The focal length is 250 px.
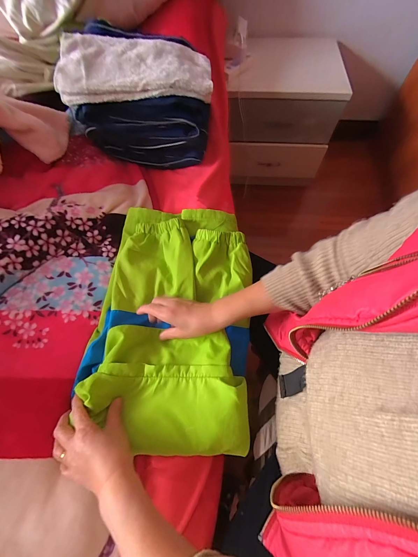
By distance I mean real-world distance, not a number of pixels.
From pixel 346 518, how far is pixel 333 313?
128 millimetres

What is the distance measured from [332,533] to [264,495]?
0.35m

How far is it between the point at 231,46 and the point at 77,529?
1468mm

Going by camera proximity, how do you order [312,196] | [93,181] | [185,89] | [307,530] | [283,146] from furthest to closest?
[312,196] → [283,146] → [93,181] → [185,89] → [307,530]

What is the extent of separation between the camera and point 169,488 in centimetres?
38.9

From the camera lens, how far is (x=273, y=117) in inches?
40.49

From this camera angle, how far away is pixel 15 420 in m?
0.40

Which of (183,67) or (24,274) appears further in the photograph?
(183,67)

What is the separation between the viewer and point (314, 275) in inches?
13.91

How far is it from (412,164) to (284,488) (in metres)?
1.36

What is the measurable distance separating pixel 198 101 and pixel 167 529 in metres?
0.75

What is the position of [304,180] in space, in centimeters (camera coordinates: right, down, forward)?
(52.6, -53.7, 137.1)

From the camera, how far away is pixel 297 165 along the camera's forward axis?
3.942 feet

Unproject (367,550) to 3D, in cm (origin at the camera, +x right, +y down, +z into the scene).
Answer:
(8.5, 14.6, 13.4)

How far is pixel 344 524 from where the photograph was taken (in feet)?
0.49

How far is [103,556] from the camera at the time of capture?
342 millimetres

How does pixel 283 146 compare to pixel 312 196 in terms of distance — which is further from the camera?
pixel 312 196

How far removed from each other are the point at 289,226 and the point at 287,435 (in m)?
1.12

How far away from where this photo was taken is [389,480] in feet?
0.48

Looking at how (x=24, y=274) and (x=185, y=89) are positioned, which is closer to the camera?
(x=24, y=274)

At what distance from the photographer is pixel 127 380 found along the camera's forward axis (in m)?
0.41

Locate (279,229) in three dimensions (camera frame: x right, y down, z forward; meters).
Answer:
(0.370, -0.261, 1.317)

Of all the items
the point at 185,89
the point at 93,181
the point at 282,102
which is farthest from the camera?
the point at 282,102
